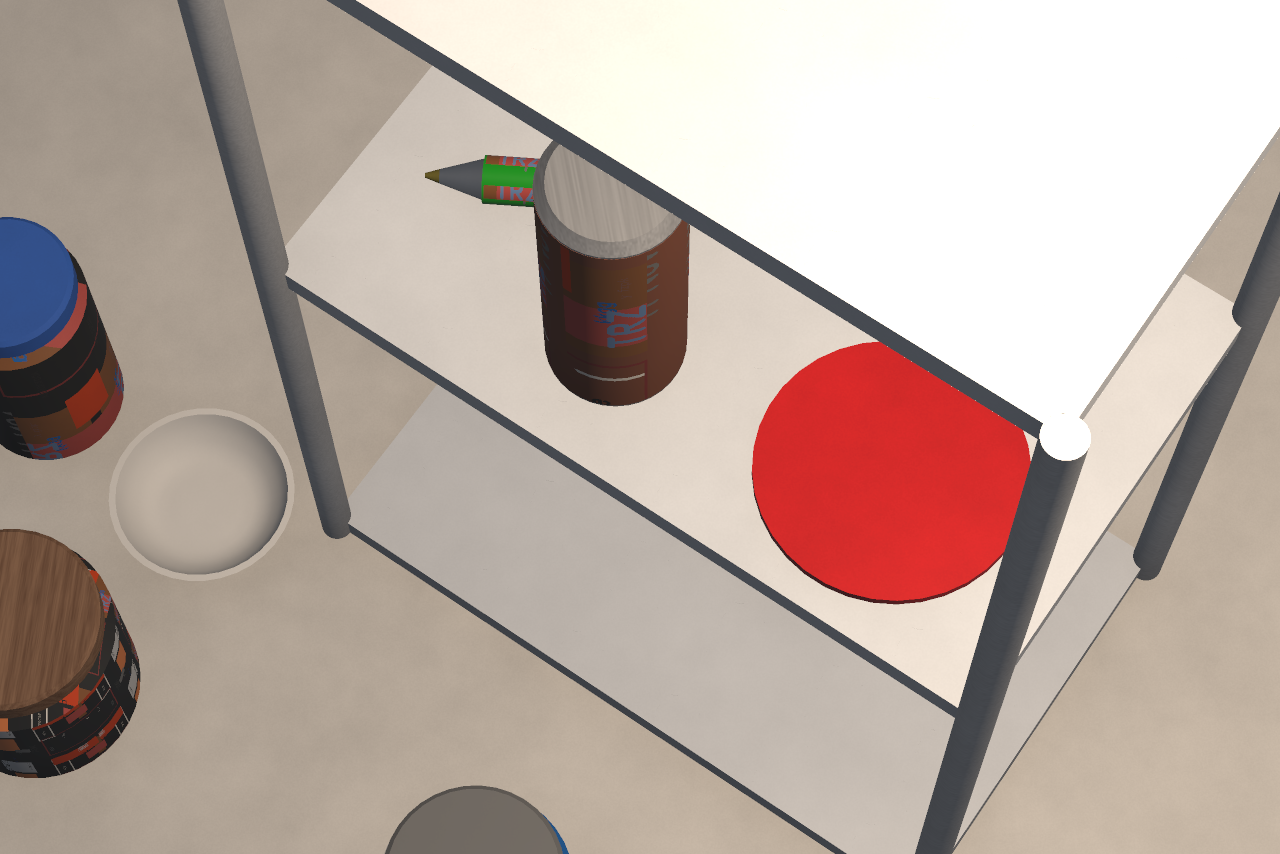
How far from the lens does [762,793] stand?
54.21 inches

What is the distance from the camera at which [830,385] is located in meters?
1.161

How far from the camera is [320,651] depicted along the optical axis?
1416 millimetres

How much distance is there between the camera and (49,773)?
4.536 ft

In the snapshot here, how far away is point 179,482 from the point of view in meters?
1.443

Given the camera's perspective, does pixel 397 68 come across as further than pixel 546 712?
Yes

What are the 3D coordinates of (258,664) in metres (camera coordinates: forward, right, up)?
(1.413, -0.172, -0.107)

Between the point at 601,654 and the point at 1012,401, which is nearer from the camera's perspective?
the point at 1012,401

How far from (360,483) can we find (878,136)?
0.572 m

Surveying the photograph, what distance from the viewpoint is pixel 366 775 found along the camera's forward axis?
4.571ft

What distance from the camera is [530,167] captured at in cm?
118.0

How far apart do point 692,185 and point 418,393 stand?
0.576 m

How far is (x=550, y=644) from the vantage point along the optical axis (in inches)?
55.26

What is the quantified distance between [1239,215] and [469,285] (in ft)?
1.557

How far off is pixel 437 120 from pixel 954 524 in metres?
0.256

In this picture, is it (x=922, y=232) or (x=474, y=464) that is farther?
(x=474, y=464)

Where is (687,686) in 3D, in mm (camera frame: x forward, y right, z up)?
(1396, 21, -115)
